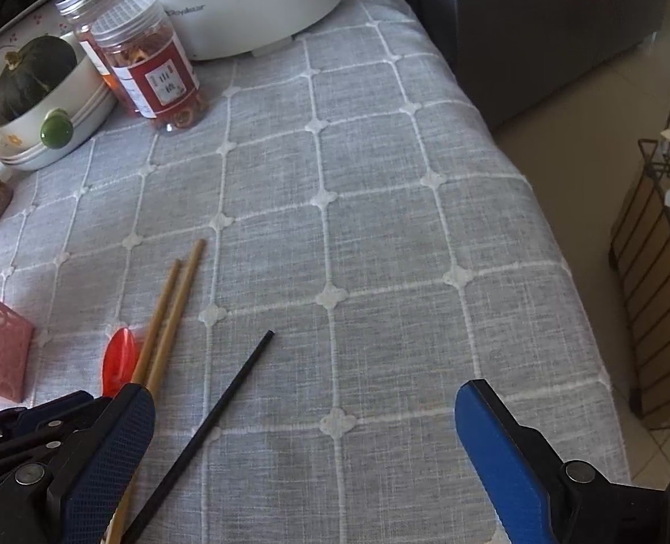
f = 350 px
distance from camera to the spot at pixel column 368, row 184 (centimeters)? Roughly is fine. Roughly 27 cm from the viewpoint.
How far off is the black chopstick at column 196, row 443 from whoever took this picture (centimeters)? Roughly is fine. It's 20 cm away.
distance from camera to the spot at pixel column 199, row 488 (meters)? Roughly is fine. Roughly 0.19 m.
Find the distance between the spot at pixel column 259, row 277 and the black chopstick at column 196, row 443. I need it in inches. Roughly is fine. Around 4 in, point to point.
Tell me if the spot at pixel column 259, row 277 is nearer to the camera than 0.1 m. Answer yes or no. no
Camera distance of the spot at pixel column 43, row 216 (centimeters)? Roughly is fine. Roughly 32 cm from the viewpoint.
